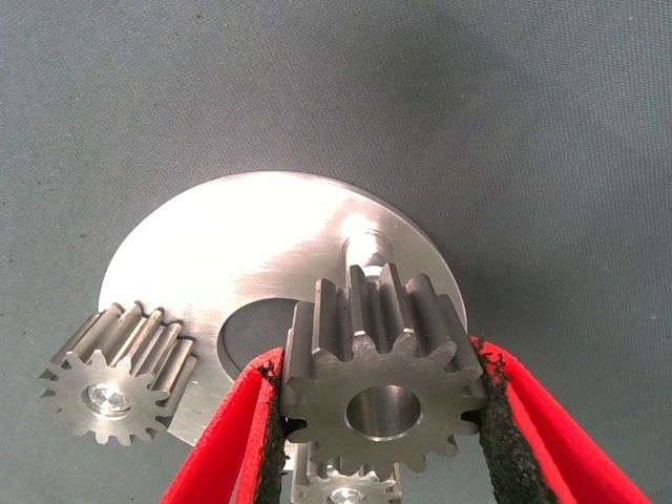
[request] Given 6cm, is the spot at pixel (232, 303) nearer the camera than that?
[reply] Nope.
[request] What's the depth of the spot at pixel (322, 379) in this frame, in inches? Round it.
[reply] About 3in.
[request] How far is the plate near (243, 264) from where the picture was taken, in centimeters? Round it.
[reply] About 14cm.
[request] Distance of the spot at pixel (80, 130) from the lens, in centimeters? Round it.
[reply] About 12cm.
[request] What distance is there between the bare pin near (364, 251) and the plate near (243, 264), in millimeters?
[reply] About 42mm.
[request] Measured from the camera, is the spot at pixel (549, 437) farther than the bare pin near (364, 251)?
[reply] Nope.
